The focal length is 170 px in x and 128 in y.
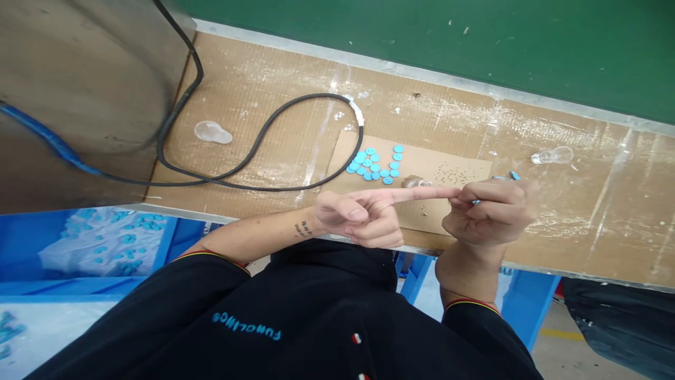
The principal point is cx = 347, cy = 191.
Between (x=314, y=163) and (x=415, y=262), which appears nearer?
(x=314, y=163)

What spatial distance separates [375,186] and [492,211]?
7.16 inches

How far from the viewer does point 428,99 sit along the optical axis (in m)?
0.293

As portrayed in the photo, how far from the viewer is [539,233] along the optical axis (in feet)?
1.054

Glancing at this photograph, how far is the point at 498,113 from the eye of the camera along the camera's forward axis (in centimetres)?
30.3

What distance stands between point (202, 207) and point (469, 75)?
1.872ft

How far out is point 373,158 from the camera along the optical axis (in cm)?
28.7

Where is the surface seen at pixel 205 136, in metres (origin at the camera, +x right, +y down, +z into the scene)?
(-0.215, -0.111, 0.250)

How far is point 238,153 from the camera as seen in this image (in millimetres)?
283

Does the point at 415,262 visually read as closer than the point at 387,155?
No

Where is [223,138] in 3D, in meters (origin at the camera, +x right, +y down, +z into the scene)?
(-0.195, -0.109, 0.260)

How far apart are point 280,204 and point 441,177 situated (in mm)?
295

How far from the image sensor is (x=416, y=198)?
16.2 cm

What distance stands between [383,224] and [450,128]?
0.955 ft

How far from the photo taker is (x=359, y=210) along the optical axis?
0.135m

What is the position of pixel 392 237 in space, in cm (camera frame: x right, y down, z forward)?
(3.9, 5.4, 14.4)

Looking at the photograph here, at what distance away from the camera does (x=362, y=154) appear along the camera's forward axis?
0.285 metres

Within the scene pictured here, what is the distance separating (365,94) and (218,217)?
15.16 inches

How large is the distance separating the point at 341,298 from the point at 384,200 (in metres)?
0.195

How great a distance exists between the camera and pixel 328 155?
28.8 centimetres
